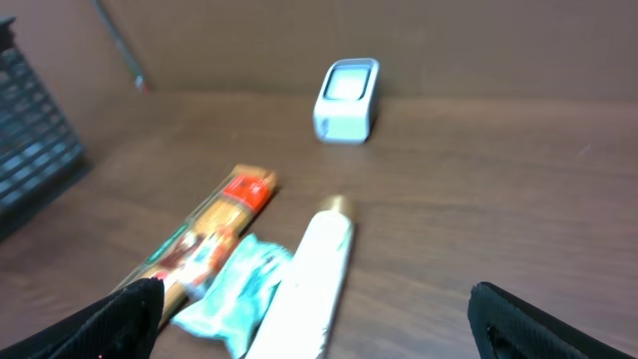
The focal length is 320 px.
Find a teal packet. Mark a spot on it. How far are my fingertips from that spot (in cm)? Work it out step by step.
Where the fingertips would meet: pixel (315, 296), depth ≈ 9.5 cm
Teal packet: pixel (235, 288), depth ≈ 33.5 cm
Forward = object depth - fingertip depth = 33.5 - 9.5 = 24.0 cm
Right of the fingertips ≈ -8.3 cm
Down from the fingertips ≈ 8.0 cm
Distance = √(forward² + right² + down²) = √(24.0² + (-8.3)² + 8.0²) = 26.6 cm
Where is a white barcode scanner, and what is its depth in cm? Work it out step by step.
Location: (347, 100)
Opposite edges: (339, 143), (350, 59)
Size in the image = √((350 - 339)² + (143 - 59)²) = 85 px
Physical size ≈ 15.0 cm
Depth = focal length · physical size / size in the image = 320 · 15.0 / 85 = 56.5 cm
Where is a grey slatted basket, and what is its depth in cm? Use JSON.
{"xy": [35, 139], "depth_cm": 56.1}
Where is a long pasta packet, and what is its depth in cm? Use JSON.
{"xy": [209, 235], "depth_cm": 37.0}
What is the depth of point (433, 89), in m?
0.59
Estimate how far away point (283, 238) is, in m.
0.41
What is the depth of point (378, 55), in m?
0.60
